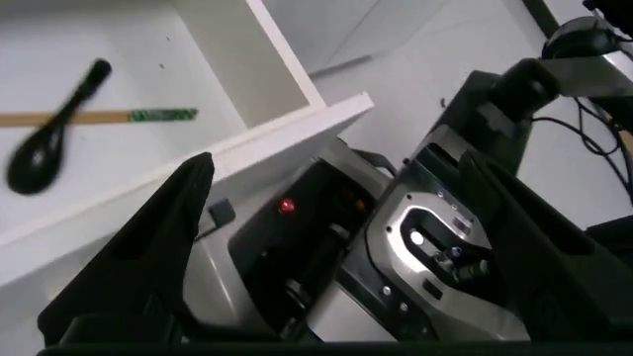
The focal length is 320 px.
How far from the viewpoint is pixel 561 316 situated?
77 mm

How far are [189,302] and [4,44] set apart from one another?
387mm

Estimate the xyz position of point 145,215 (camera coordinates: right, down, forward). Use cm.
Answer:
(-4.9, 1.0, 9.2)

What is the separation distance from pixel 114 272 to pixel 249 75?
340 millimetres

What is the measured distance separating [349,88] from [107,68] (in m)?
0.78

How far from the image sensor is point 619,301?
67 millimetres

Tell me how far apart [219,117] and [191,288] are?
273 mm

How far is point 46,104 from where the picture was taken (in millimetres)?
323

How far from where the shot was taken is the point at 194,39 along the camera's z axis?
424mm

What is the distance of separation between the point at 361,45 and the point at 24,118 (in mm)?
810

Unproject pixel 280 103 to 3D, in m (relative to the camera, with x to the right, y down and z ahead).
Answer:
(-0.041, -0.088, 0.364)

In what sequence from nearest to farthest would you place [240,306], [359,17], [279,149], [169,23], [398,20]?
[279,149] → [169,23] → [240,306] → [359,17] → [398,20]

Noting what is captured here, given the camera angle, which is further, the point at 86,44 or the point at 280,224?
the point at 280,224

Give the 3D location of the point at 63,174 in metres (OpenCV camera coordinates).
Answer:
(-0.251, -0.006, 0.314)

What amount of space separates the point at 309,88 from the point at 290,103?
0.03 m

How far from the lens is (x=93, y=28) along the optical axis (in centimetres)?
36.7

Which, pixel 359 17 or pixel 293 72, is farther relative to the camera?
pixel 359 17

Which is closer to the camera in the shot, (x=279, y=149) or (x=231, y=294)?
(x=279, y=149)

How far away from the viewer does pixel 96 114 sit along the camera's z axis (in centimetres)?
34.1

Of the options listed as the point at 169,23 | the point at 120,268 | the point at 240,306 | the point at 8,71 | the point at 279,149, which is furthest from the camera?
the point at 240,306

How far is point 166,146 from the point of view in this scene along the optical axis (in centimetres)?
37.1

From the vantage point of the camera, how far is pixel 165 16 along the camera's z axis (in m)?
0.41

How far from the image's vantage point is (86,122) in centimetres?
33.4
